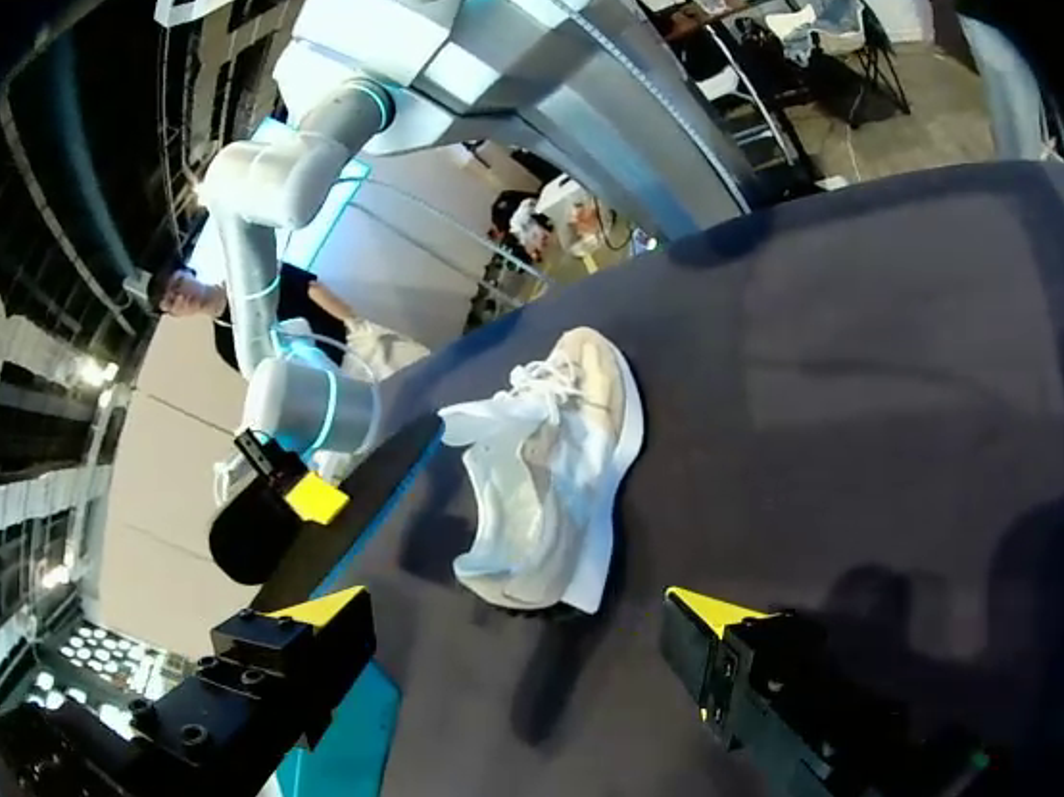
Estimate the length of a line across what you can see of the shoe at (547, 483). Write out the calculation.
Real span ≈ 21.6 cm
Edges: (537, 361), (558, 602)
Apparent span = √((558 − 537)² + (602 − 361)²) = 242 px
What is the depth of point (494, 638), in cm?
41.1
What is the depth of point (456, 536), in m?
0.547
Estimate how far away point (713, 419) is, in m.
0.316
